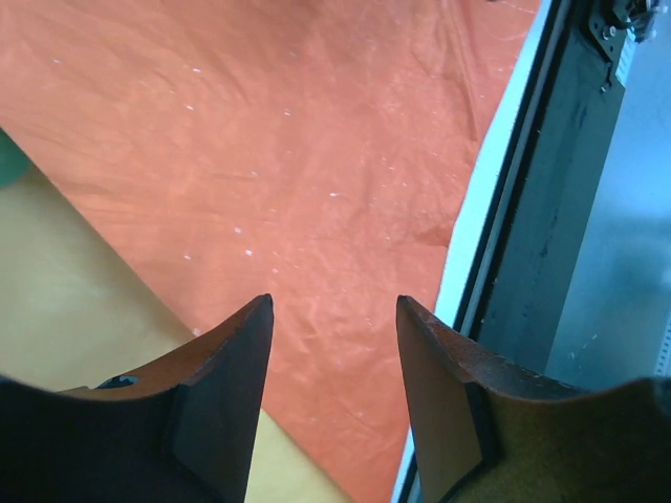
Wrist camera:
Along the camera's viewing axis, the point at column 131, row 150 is 18.2cm out.
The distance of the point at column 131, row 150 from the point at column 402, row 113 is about 17.6cm.
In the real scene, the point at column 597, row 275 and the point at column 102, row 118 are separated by 52.0cm, point to point.
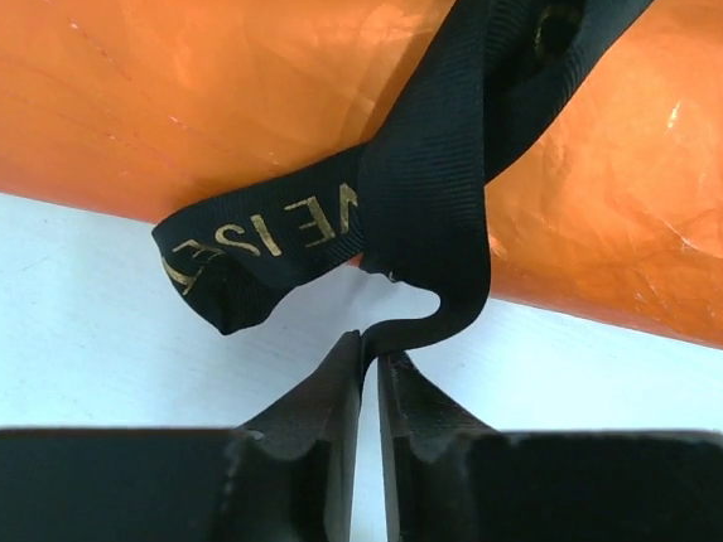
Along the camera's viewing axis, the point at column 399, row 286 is 15.6cm out.
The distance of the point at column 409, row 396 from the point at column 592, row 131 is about 5.9cm.
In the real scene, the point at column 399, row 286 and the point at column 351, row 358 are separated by 4.2cm, point to point.
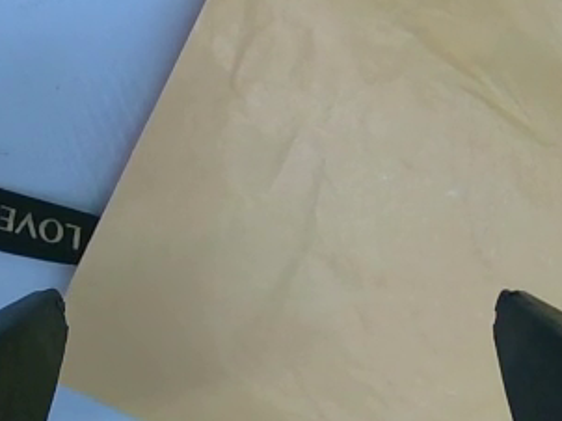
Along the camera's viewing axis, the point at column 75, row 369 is 30.1cm out.
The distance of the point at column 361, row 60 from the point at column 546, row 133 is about 8.6cm.
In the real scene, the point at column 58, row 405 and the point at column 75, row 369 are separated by 1.8cm, point to point.
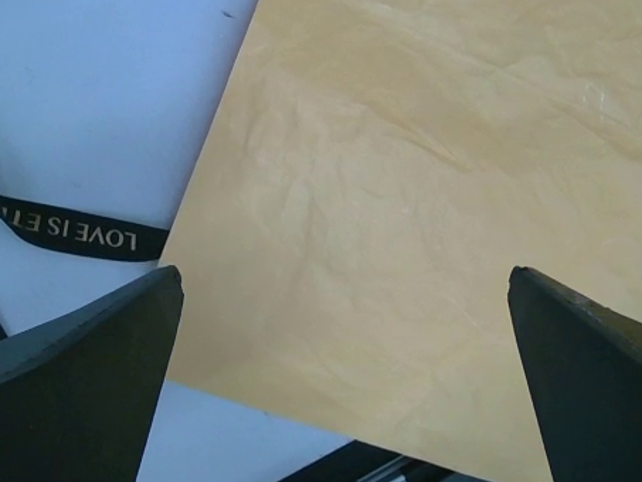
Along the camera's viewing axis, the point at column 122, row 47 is 31.0cm out.
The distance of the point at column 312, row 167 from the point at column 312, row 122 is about 2.6cm.
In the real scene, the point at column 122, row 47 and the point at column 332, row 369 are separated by 22.3cm, point to point.
